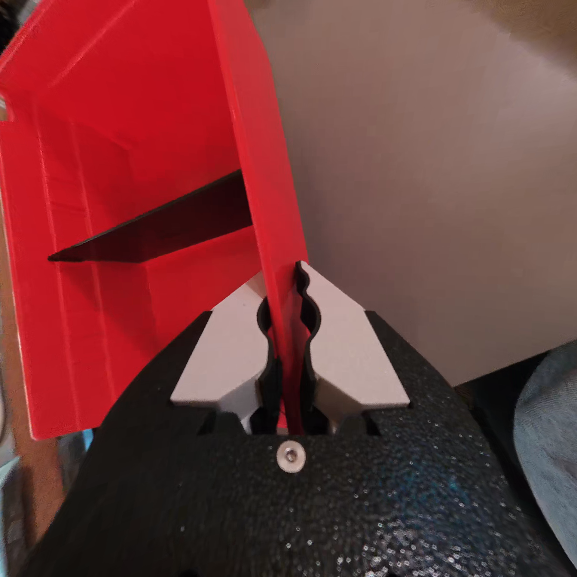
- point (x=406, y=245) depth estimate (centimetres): 21.6
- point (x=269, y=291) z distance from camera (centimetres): 10.3
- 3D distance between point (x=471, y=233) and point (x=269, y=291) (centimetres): 18.9
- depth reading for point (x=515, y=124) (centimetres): 19.3
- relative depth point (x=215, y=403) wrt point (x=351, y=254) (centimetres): -17.1
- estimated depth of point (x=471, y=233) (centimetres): 19.7
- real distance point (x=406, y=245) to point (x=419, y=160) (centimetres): 7.9
